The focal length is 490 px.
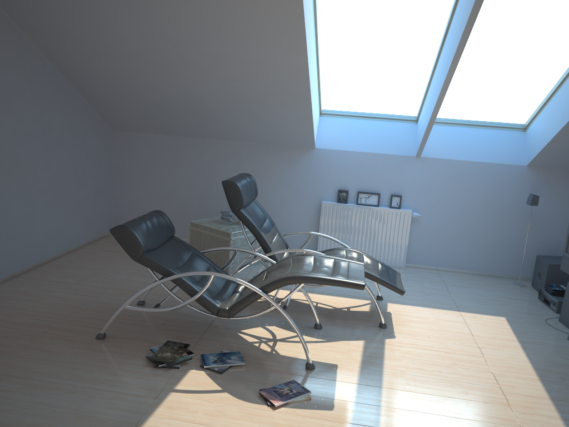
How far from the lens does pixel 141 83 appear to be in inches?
222

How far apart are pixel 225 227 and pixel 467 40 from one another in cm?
336

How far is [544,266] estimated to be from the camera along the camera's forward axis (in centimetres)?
596

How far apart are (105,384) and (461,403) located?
2.47 m

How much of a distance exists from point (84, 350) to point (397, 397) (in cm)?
237

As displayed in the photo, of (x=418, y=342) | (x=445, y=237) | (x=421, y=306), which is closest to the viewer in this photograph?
(x=418, y=342)

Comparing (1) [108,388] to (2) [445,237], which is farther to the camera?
(2) [445,237]

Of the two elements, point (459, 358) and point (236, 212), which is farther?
point (236, 212)

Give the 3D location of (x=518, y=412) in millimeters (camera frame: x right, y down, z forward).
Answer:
(1617, 1371, 3401)

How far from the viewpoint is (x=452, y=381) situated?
376 centimetres

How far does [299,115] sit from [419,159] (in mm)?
1767

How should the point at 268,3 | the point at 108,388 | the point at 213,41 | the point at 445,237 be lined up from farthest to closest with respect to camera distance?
1. the point at 445,237
2. the point at 213,41
3. the point at 268,3
4. the point at 108,388

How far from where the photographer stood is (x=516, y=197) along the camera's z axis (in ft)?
20.9

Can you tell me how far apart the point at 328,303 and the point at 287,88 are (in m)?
2.34

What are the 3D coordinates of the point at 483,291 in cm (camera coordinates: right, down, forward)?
(240, 94, 594)

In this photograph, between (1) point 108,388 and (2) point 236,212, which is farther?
(2) point 236,212

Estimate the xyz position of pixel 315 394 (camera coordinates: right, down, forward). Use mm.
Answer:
(218, 1258, 3428)

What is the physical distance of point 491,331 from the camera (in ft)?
15.6

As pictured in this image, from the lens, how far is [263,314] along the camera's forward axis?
4.73m

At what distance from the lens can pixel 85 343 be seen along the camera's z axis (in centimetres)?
390

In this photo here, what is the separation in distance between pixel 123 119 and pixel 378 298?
4.07 m

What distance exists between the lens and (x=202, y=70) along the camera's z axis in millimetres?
5206

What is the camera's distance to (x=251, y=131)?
6.44m
